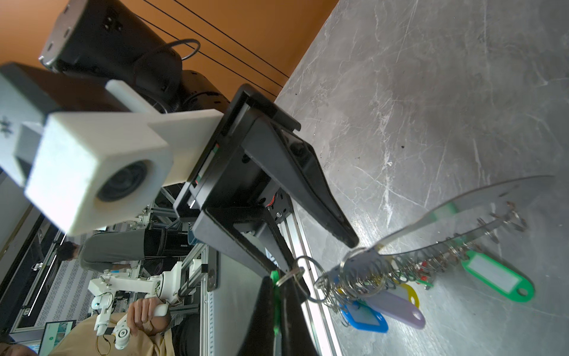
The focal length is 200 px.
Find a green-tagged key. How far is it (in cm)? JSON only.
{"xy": [508, 283], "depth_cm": 18.0}
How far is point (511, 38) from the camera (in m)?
0.217
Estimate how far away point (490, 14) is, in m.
0.237
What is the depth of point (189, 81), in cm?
18.1
